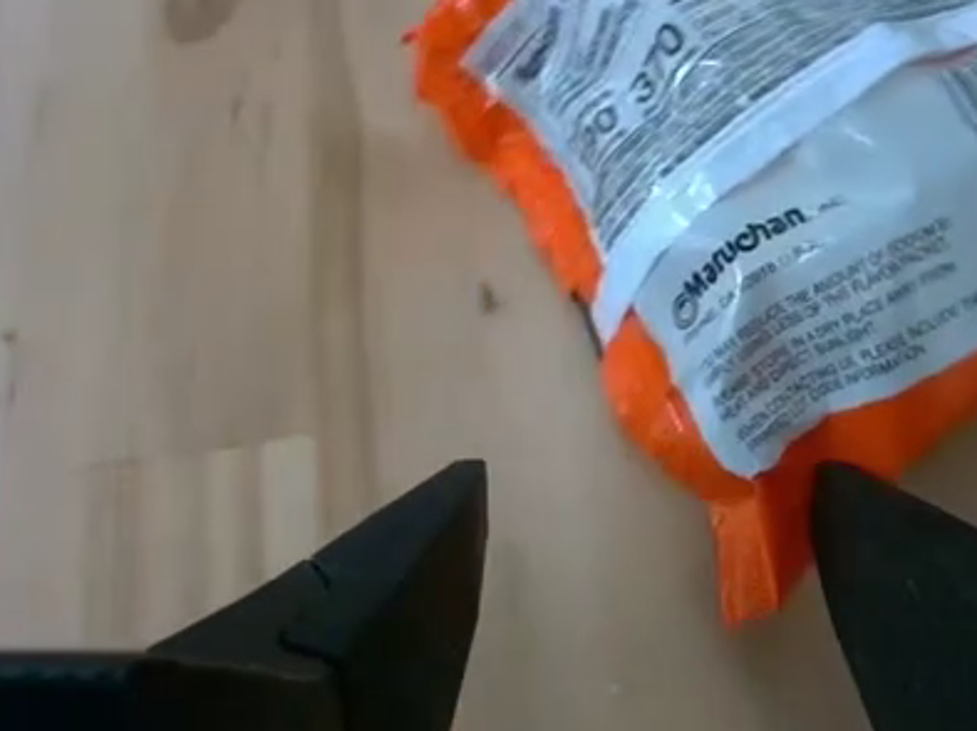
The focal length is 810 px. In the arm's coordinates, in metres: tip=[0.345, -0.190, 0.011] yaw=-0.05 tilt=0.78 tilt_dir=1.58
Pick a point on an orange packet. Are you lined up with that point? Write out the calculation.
Orange packet: pixel (881, 204)
Spot straight below the gripper: (659, 532)
Offset right in the picture ~ 0.029 m
Offset up in the picture ~ 0.034 m
Picture right, in the arm's axes = (cos(yaw), sin(yaw)) = (cos(-0.05), sin(-0.05)) = (0.999, -0.050)
Picture up, in the arm's axes = (-sin(yaw), cos(yaw)) = (0.050, 0.999)
Move = offset right * picture right + offset up * picture up = 0.029 * (0.999, -0.050) + 0.034 * (0.050, 0.999) = (0.031, 0.033) m
New position = tip + move = (0.345, -0.190) + (0.031, 0.033) = (0.376, -0.157) m
Length of the move = sqrt(0.031**2 + 0.033**2) = 0.045 m
Lined up (within 0.02 m)? 0.045 >= 0.02, so no
